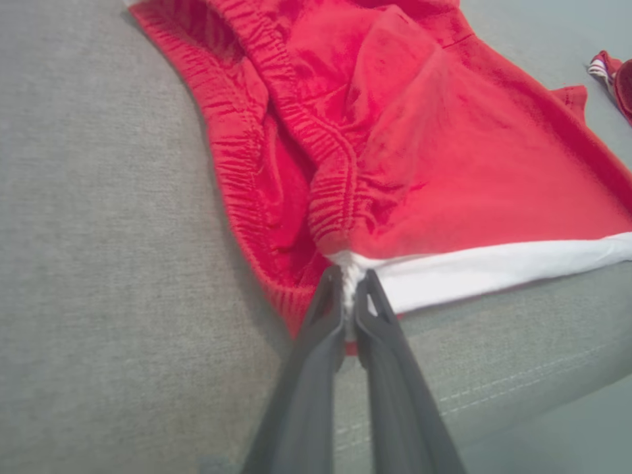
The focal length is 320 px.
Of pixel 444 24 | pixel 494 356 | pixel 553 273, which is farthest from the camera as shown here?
pixel 444 24

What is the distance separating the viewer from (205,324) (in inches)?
4.69

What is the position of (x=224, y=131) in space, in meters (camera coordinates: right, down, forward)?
(-0.039, -0.045, 0.146)

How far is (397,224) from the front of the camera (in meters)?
0.142

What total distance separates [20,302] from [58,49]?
0.112 m

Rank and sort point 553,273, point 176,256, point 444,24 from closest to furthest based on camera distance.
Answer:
point 176,256
point 553,273
point 444,24

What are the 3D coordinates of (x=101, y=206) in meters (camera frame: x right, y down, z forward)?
(-0.077, -0.011, 0.125)

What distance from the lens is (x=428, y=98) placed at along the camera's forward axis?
0.549 ft

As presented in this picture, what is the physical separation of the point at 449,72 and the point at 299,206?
154 millimetres

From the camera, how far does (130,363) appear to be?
0.109m

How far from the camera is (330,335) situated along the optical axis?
0.250 ft

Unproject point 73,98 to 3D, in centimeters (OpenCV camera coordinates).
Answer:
(-9.8, -5.6, 14.1)

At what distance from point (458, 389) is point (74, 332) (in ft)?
0.483

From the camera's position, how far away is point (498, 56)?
0.747 feet

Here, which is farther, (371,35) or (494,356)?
(371,35)

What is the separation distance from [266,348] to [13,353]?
0.248ft

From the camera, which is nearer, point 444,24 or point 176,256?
point 176,256

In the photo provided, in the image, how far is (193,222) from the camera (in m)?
0.132

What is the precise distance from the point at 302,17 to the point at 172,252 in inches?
6.09

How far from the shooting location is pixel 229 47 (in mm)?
164

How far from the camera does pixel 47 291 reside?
0.362ft

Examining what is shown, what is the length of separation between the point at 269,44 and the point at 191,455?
0.173 meters

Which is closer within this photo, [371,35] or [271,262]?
[271,262]
